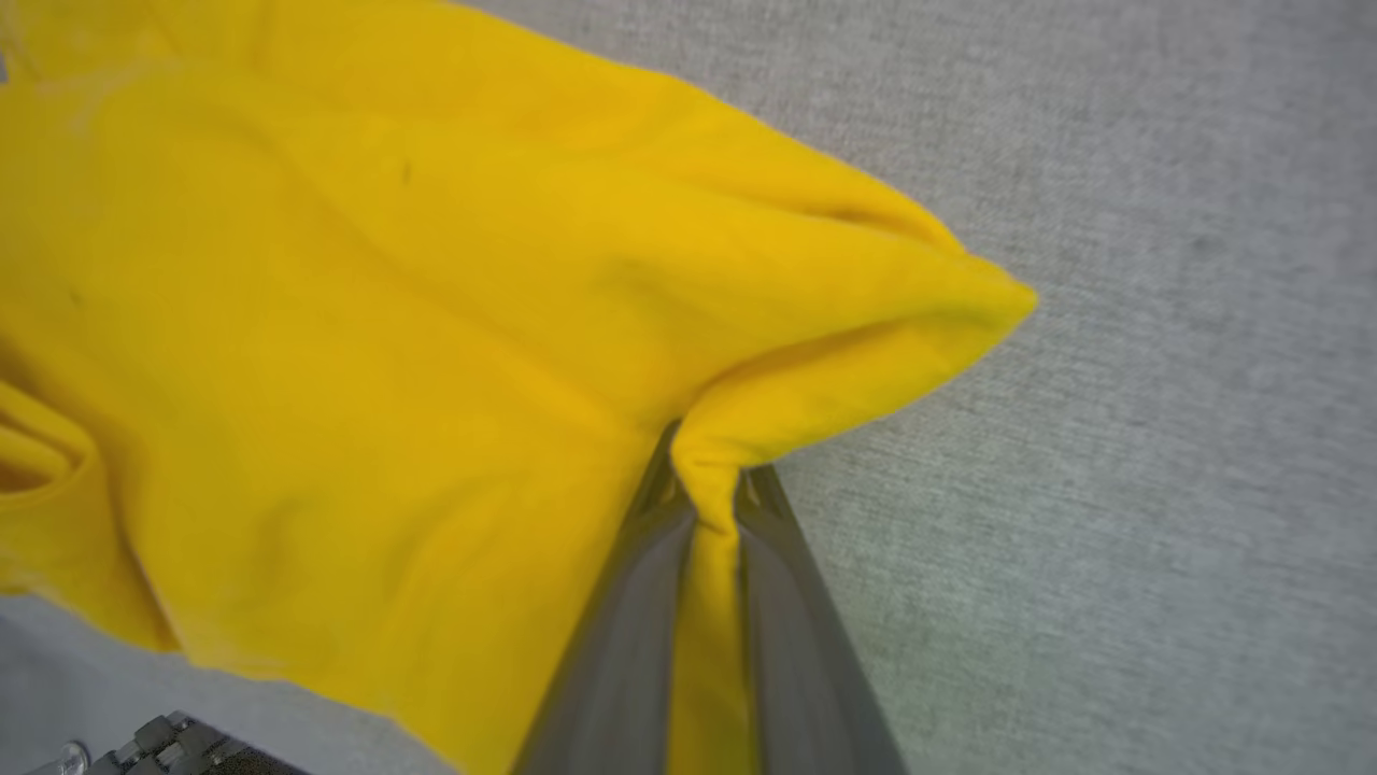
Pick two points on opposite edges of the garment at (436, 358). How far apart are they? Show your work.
Physical span ≈ 15.2 cm
Opposite edges: (309, 688), (559, 44)
Apparent span = √((559 - 309)² + (688 - 44)²) = 691 px
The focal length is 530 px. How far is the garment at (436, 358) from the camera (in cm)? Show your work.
Distance from the camera = focal length · physical span / apparent span = 530 · 15.2 / 691 = 11.7 cm
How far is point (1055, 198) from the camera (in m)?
0.092
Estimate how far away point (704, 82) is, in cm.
10.3
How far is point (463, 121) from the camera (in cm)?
10.8
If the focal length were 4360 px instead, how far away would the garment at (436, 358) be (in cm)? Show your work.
Distance from the camera = focal length · physical span / apparent span = 4360 · 15.2 / 691 = 95.9 cm
